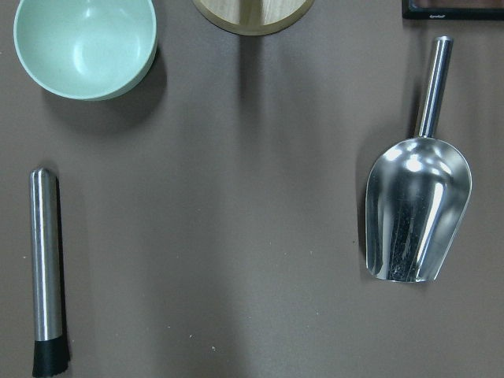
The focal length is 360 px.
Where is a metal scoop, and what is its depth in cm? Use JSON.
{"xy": [419, 183], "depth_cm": 34.4}
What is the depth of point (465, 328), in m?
0.372
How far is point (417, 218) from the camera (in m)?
0.349
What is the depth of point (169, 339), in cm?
37.8
